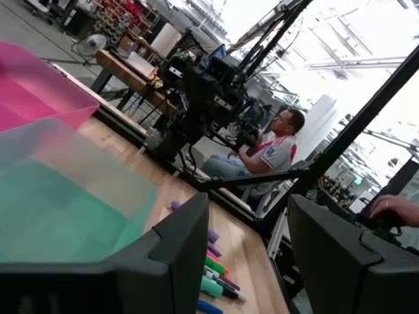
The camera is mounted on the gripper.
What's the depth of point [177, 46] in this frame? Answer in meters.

3.150 m

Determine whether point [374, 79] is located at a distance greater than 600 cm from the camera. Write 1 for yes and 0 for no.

0

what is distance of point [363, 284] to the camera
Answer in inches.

2.3 in

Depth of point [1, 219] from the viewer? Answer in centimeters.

30.8 cm

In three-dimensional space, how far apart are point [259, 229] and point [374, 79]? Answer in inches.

171.1 in

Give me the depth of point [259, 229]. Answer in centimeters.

82.0 cm

